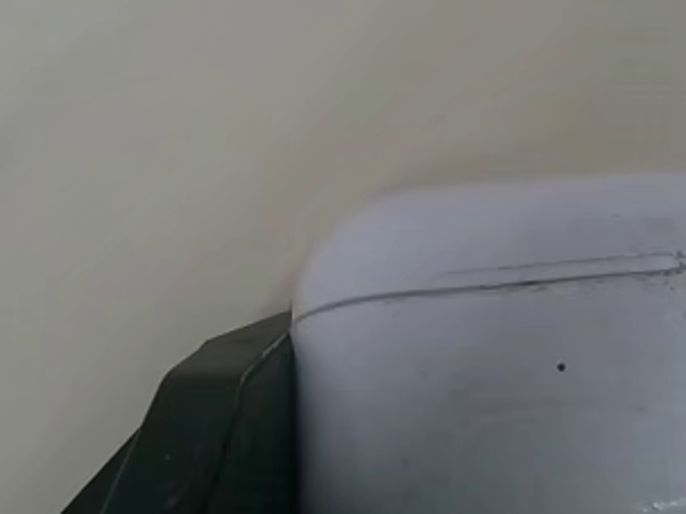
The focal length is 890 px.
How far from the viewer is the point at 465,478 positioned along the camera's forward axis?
2.96 inches

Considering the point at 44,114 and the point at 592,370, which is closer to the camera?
the point at 592,370

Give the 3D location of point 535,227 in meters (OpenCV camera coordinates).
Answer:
(0.018, -0.003, 0.081)

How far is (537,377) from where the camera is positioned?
0.251 ft

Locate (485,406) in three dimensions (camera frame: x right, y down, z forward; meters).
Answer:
(0.012, 0.013, 0.076)

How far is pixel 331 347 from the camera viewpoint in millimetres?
83

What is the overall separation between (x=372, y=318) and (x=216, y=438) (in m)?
0.02

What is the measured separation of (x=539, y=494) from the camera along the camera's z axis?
0.07 meters

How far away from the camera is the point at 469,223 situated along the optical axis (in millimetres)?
83

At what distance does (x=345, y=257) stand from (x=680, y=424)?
0.03 m

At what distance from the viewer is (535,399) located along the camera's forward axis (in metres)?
0.08

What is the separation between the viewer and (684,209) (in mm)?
80

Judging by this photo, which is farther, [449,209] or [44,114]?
[44,114]

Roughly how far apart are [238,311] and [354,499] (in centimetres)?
3.3

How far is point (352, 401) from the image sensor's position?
0.08 meters

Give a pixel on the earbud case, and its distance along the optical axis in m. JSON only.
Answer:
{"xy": [560, 401], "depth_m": 0.076}
